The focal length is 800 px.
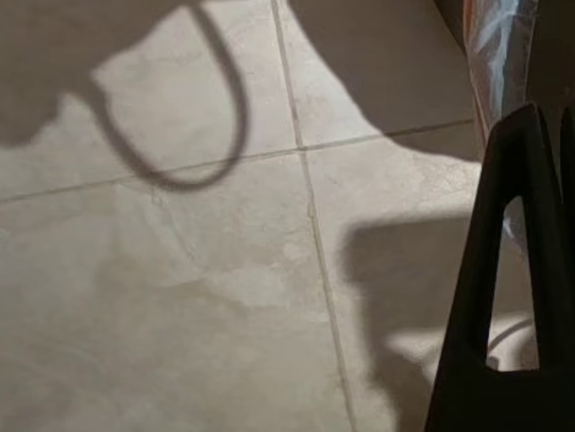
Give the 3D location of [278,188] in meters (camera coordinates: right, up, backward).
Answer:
(-0.003, 0.017, -0.496)

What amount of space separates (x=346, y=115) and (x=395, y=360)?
188 millimetres

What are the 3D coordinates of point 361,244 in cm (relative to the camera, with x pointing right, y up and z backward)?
(4.8, -1.8, -51.7)

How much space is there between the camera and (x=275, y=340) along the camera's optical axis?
552mm

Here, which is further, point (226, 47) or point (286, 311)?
point (286, 311)

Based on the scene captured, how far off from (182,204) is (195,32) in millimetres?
103

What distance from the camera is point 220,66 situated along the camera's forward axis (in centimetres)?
46.2

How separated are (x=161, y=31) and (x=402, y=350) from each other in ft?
0.874

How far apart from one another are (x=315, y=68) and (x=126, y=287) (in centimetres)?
17.7

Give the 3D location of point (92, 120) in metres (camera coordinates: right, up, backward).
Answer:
(-0.103, 0.053, -0.472)

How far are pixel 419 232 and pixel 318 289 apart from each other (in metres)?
0.076

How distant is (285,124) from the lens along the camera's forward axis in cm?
47.8

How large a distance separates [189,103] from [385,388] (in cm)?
24.9

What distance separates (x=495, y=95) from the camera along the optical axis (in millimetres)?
170

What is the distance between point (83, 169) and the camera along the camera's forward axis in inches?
19.02

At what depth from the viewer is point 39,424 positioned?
56.3cm

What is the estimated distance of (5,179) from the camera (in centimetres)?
48.2

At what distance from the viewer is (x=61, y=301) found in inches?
20.45

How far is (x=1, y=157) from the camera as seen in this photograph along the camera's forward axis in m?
0.476
